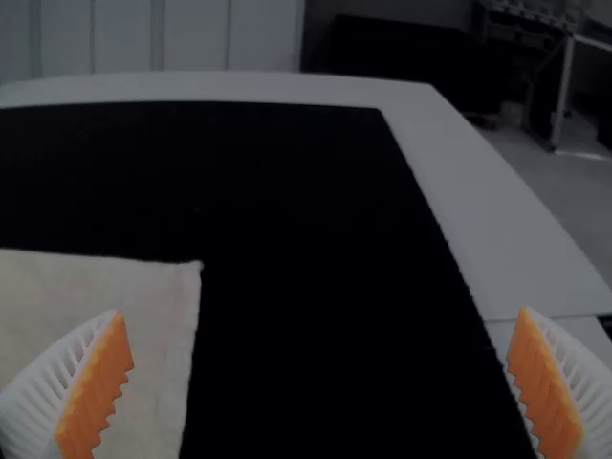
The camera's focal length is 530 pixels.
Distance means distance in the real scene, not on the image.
1. What is the direct line distance between the spot at (146, 438) and the spot at (510, 176)?
about 62.7 centimeters
2. Distance from the spot at (542, 188) to the spot at (551, 46)?
about 167.9 centimeters
3. Judging from the image, how far is the spot at (511, 156) from the spot at (491, 348)?
about 263.8 centimeters
